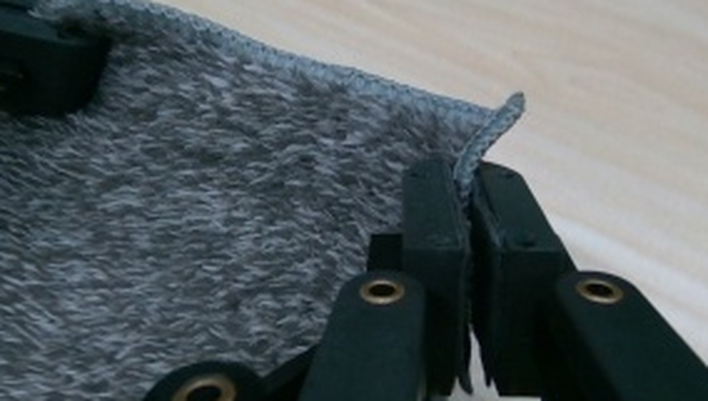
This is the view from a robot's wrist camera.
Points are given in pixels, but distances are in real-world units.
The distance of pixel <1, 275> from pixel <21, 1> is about 6.2 cm.
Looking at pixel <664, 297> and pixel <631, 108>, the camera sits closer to pixel <664, 297>.
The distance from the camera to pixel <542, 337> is 7.3 cm.
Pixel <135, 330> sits 12.7 cm from the camera.
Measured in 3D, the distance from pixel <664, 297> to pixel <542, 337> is 11.7 cm.
